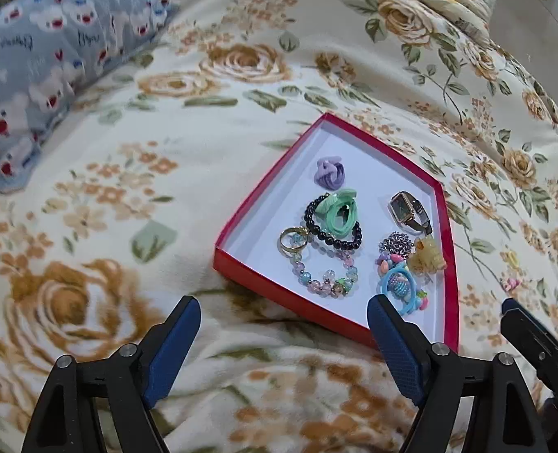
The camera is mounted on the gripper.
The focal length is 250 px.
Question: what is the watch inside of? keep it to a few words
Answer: a shallow open box

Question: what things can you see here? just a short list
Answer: box, bracelets, hair ties, watch, floral fabric, gripper

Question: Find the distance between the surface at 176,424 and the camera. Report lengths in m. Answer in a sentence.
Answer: It's 0.114 meters away.

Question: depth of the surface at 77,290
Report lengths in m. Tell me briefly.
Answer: 0.158 meters or so.

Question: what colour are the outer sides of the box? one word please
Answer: red

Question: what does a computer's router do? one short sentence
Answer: it passes data between networks, like your home network and the internet.

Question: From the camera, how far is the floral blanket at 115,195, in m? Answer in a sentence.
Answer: It's 0.222 meters away.

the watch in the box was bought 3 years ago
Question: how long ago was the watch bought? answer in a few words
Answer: 3 years ago

